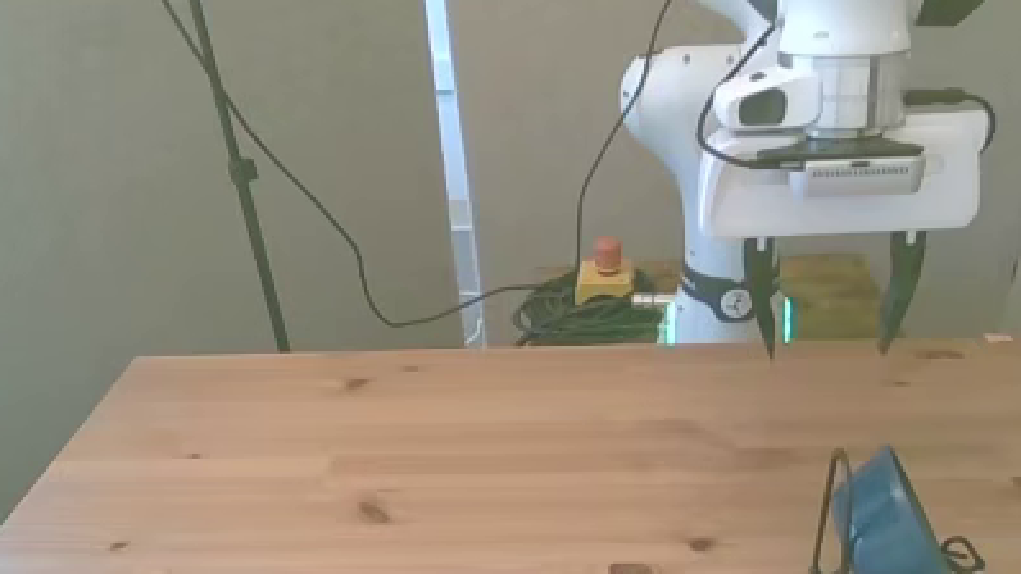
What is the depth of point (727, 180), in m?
0.700
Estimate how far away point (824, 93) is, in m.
0.651
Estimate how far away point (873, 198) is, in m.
0.705
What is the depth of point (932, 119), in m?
0.692
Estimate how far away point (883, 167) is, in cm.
69.7
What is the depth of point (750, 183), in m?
0.705
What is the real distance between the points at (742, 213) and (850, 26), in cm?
14.1
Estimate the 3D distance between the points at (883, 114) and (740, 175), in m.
0.102
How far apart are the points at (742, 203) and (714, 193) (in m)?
0.023
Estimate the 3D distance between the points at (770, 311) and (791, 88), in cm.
16.7
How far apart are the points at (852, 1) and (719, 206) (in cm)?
15.6
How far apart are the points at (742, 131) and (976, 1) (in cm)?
20.6
